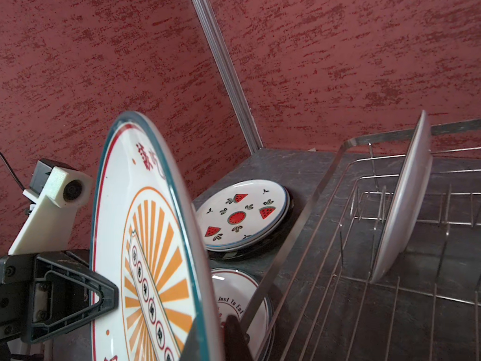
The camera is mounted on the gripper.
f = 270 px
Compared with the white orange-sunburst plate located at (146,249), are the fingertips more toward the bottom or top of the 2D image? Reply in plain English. The fingertips are closer to the bottom edge than the white orange-sunburst plate located at (146,249).
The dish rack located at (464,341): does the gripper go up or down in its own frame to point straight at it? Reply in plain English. For pointing at the dish rack located at (464,341), the required vertical shift in the gripper's frame is down.
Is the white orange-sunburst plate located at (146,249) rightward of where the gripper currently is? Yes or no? No
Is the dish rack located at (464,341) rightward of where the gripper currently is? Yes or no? Yes
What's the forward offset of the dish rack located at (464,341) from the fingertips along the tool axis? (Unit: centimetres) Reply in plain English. The approach depth from the fingertips to the dish rack located at (464,341) is about 9.4 centimetres.
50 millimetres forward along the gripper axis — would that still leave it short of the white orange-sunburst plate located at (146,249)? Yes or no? Yes
